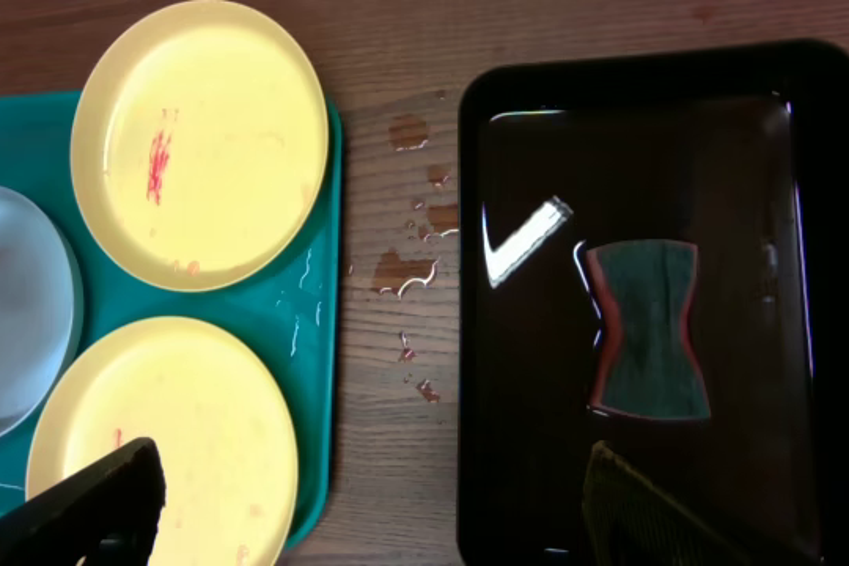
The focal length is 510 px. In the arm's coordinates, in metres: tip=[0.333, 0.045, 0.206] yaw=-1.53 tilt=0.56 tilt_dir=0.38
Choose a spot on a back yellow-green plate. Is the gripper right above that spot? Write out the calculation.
Back yellow-green plate: at (198, 131)
Where the gripper would land: (448, 374)
Gap right in the picture ≈ -0.165 m
Gap up in the picture ≈ 0.160 m
Picture right, in the arm's axes = (cos(yaw), sin(yaw)) = (cos(-1.53), sin(-1.53)) = (0.041, -0.999)
Picture up, in the arm's axes = (-sin(yaw), cos(yaw)) = (0.999, 0.041)
Move = gap right · picture right + gap up · picture up = -0.165 · (0.041, -0.999) + 0.160 · (0.999, 0.041) = (0.153, 0.171) m
Goal = tip + move = (0.333, 0.045) + (0.153, 0.171) = (0.486, 0.216) m
Length of the move = √(0.153² + 0.171²) = 0.229 m
Lined up (within 0.02 m)? 0.229 ≥ 0.02, so no
